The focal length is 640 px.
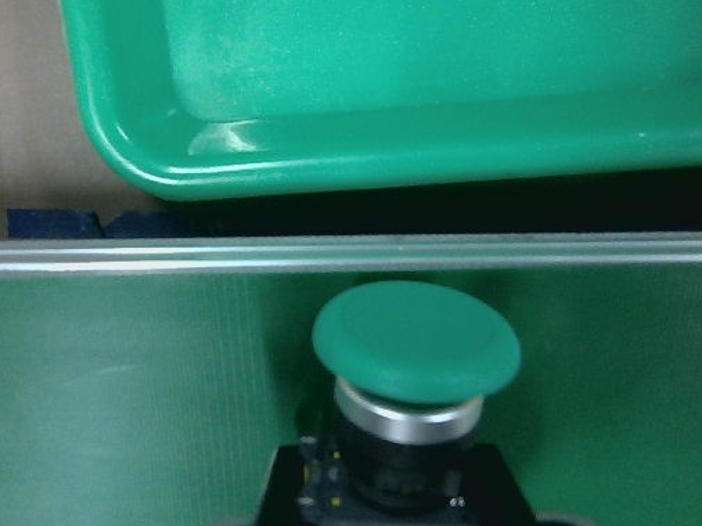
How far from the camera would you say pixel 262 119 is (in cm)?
20.0

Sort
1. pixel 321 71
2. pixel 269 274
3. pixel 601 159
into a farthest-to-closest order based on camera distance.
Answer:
pixel 321 71, pixel 601 159, pixel 269 274

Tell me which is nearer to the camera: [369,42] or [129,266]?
[129,266]

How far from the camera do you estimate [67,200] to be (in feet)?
0.69

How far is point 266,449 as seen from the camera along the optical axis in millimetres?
158

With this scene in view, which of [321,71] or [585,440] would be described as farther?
[321,71]

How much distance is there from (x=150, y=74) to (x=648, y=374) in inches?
6.21

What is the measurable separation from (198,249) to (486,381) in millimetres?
73

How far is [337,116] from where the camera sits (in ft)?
0.65

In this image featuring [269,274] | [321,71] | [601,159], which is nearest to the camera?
[269,274]

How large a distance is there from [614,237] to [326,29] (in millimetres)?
103

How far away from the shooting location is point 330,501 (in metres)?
0.13

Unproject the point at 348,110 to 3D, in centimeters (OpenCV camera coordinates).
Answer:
(-0.1, -4.8, 19.9)

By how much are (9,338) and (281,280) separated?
6.6cm

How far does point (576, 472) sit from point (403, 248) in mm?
70

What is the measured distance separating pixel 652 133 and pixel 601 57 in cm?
3.3

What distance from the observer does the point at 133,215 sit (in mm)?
208

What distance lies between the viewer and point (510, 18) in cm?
19.2

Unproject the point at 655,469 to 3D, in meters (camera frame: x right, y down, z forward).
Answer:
(0.074, 0.050, 0.159)

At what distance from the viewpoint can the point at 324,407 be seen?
15.4 centimetres

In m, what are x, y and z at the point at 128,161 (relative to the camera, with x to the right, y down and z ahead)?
(-0.062, -0.028, 0.178)

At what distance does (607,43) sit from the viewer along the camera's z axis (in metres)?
0.19

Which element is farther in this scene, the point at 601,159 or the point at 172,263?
the point at 601,159
